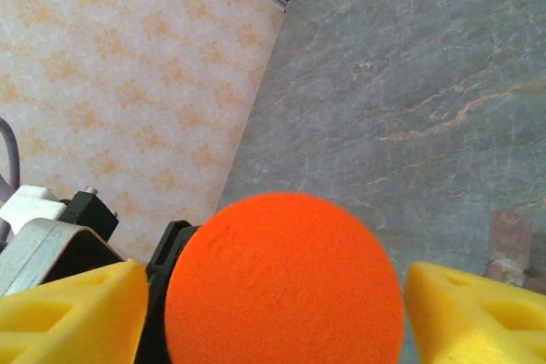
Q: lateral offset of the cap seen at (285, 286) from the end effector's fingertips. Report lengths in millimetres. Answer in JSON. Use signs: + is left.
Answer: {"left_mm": -2}
